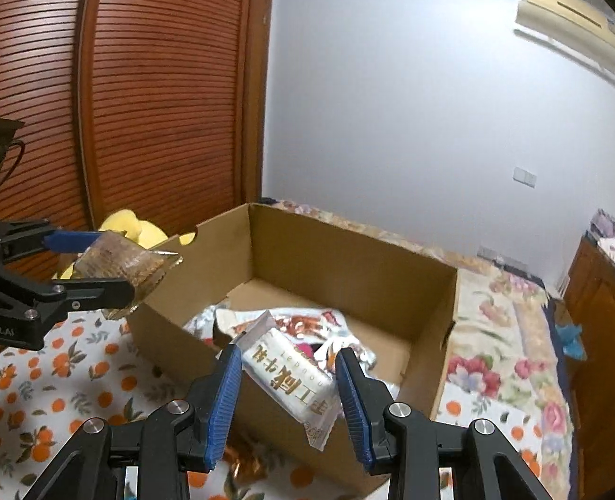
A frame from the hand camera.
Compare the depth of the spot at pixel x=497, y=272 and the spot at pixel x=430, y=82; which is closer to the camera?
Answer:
the spot at pixel x=497, y=272
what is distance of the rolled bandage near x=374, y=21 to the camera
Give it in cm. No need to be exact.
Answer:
not in view
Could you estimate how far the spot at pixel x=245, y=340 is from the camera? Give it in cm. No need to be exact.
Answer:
12 cm
